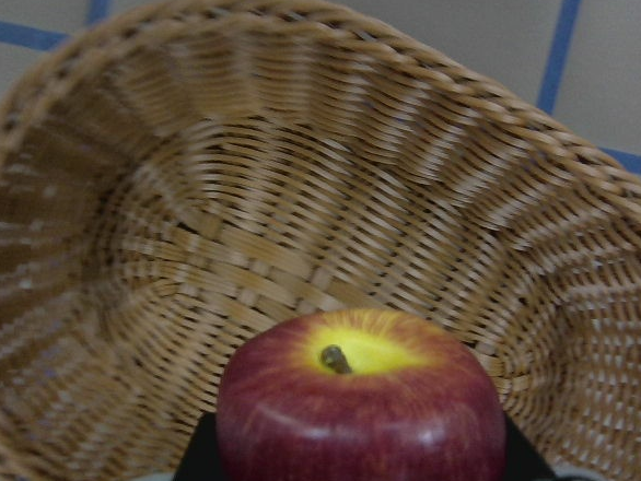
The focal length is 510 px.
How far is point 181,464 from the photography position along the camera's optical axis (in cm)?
12.2

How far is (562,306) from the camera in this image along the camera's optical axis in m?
0.25

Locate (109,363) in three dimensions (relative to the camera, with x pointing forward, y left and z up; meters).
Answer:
(0.249, 0.104, -0.061)

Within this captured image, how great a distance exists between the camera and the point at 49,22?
0.776 ft

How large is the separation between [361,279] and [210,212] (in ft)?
0.27

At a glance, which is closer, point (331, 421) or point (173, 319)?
point (331, 421)

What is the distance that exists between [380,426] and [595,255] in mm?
166

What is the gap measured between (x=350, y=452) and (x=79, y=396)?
176 mm

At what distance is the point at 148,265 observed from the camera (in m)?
0.25

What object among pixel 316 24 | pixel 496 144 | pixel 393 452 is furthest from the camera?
pixel 496 144

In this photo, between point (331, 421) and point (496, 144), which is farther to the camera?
point (496, 144)

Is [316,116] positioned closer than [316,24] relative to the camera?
No

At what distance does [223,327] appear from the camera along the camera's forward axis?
252 mm

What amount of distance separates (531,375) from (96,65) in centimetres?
24.9

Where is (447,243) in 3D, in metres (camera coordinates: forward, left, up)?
(0.256, -0.064, -0.001)

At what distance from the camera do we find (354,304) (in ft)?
0.84

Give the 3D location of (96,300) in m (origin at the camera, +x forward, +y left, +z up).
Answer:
(0.247, 0.110, -0.029)

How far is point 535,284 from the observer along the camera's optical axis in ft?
0.84

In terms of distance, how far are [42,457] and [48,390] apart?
0.03m

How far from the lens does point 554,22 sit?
0.26 m

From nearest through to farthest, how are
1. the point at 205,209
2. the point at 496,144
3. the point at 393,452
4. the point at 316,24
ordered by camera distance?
the point at 393,452
the point at 316,24
the point at 496,144
the point at 205,209

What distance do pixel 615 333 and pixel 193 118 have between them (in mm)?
221

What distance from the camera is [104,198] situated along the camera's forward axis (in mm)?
241
